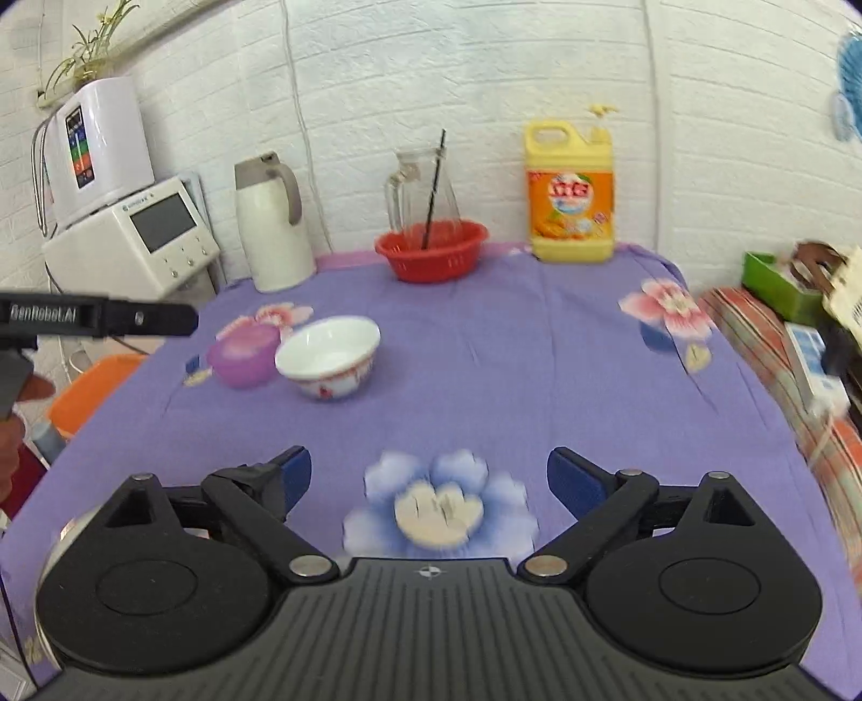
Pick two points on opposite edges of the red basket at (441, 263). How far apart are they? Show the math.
Real span ≈ 14.6 cm
Edges: (388, 261), (480, 246)
Span in pixels = √((480 - 388)² + (261 - 246)²) = 93 px
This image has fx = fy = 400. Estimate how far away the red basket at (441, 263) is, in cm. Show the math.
Depth = focal length × real span / span in pixels = 400 × 14.6 / 93 = 62.8 cm
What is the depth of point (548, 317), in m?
0.488
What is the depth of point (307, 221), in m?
0.777
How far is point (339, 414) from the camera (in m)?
0.388
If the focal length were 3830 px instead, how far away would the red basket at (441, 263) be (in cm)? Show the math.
Depth = focal length × real span / span in pixels = 3830 × 14.6 / 93 = 601.3 cm
